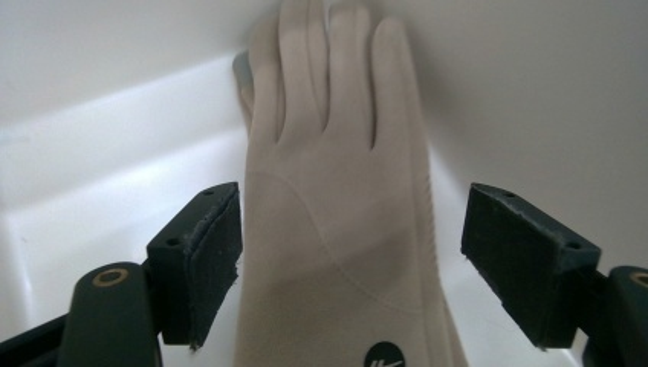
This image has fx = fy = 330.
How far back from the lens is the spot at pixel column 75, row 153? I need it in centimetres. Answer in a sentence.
The estimated depth of the spot at pixel column 75, row 153 from the camera is 17.7 centimetres.
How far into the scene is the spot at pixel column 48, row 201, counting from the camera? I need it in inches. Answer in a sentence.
The depth of the spot at pixel column 48, row 201 is 6.5 inches.
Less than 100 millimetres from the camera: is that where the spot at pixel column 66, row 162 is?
no
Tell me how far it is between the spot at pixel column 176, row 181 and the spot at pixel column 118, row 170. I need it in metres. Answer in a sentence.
The direct distance between the spot at pixel column 176, row 181 and the spot at pixel column 118, row 170 works out to 0.032 metres.
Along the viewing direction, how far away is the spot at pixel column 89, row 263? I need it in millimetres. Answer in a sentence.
Along the camera's viewing axis, the spot at pixel column 89, row 263 is 157 millimetres out.
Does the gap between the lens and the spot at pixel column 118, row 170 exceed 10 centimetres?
yes
